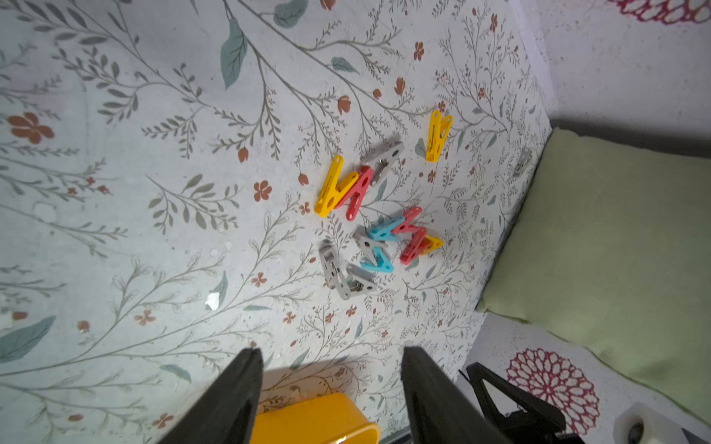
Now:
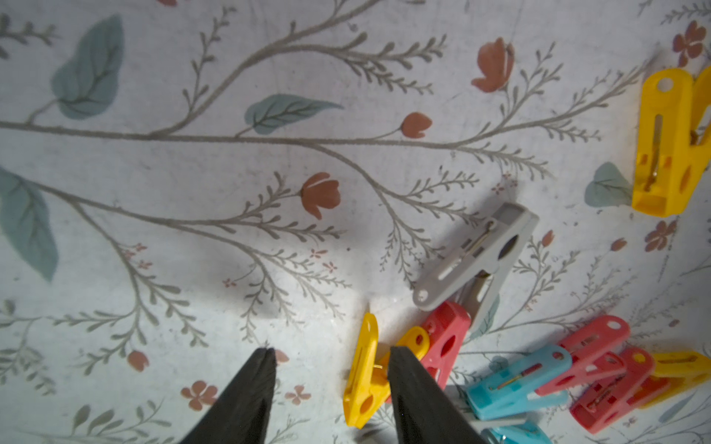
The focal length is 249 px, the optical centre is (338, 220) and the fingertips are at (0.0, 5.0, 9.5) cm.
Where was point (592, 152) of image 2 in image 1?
[418, 132]
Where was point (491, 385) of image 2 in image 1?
[377, 228]
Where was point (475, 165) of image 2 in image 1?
[389, 119]
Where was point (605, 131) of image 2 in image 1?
[422, 125]
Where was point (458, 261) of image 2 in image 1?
[378, 153]
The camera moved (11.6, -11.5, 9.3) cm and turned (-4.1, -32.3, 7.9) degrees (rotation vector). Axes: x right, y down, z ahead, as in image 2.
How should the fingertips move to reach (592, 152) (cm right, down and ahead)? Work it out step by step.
Match in image 1: (418, 132)
Lens distortion: small, but non-square pixels can throw off triangulation
Depth ≈ 10.6 cm
Right of the camera ≈ 10.9 cm
Down from the camera ≈ -2.7 cm
From the fingertips = (right, down, depth) - fingertips = (10.9, -2.7, 10.6) - (0.0, 5.0, 9.5) = (10.9, -7.7, 1.1) cm
Between the fingers? no
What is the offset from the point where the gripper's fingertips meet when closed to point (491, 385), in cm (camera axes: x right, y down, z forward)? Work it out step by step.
Match in image 1: (377, 228)
Lens distortion: small
With the camera's turn undone = (377, 228) rotated by (4.1, 32.3, -7.9) degrees = (555, 190)
Shift in y = 190 - 385 = -195 px
Pixels from centre = 190 - 220 = -30 px
Depth = (focal length · move down - pixels from centre · move ahead) / shift = (249 · (-11.5) - (-30) · 9.3) / (-195) = (-2863.5 - (-279)) / (-195) = -2584.5 / (-195) = 13.3 cm
Right of the camera ≈ 8.3 cm
Down from the camera ≈ 8.4 cm
From the fingertips = (right, down, depth) - fingertips = (8.3, 8.4, 13.3) - (0.0, 5.0, 9.5) = (8.3, 3.4, 3.8) cm
Between the fingers? no
